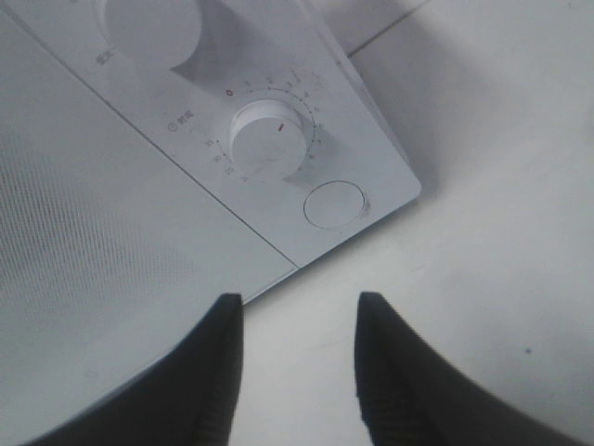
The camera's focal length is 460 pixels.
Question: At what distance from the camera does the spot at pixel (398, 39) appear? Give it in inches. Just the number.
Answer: 17.6

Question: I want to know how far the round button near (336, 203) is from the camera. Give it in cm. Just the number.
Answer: 26.5

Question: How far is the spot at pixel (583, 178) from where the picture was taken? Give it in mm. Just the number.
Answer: 235

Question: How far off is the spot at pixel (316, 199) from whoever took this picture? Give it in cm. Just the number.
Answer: 26.1

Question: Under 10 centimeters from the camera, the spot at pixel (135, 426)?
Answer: Yes.

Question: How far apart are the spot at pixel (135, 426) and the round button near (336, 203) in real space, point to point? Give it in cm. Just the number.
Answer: 21.0

